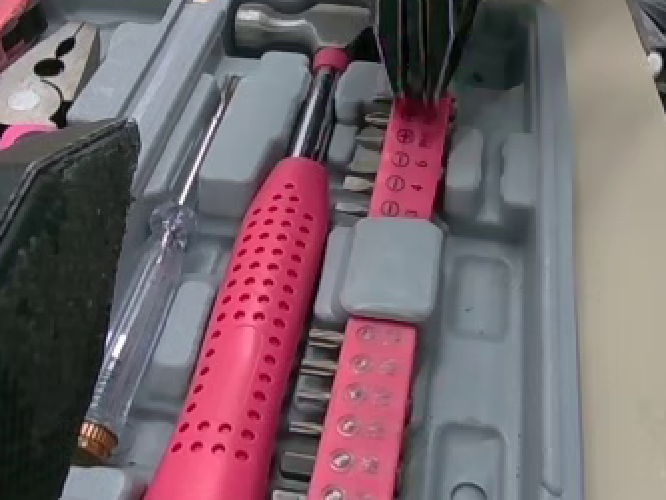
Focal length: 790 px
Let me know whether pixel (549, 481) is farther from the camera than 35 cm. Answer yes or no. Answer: no
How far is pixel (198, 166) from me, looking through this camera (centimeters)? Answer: ~22.0 cm
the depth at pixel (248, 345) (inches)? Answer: ~6.9 in
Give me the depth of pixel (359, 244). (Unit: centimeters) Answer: ~18.9 cm
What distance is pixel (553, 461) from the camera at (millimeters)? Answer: ~161 mm
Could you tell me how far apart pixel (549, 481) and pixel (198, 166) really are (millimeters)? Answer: ~125 mm
